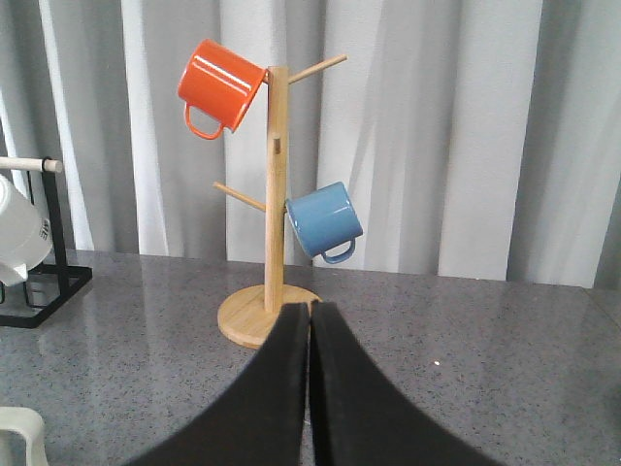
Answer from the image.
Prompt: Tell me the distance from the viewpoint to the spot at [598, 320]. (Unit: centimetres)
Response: 58.6 centimetres

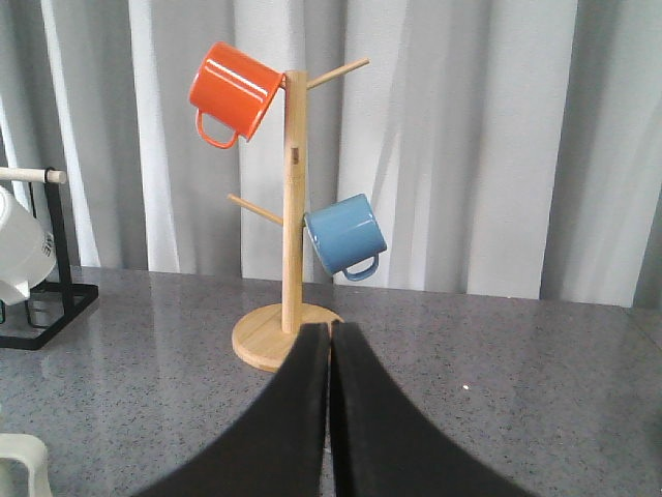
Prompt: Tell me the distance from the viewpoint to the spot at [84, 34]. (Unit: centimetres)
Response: 65.5 centimetres

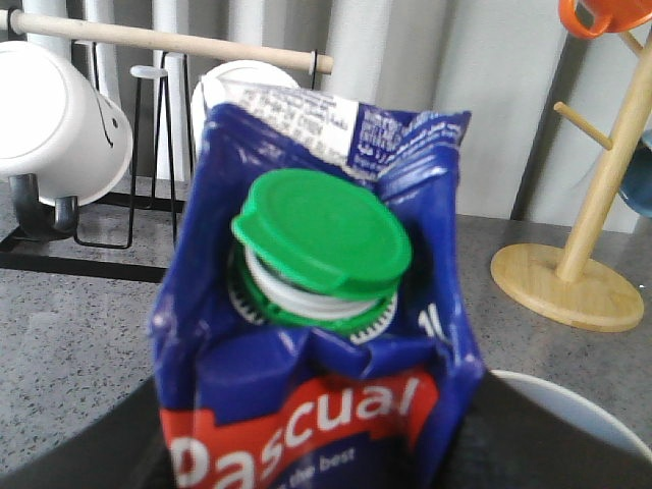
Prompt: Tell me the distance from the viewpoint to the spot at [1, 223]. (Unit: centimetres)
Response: 44.9 centimetres

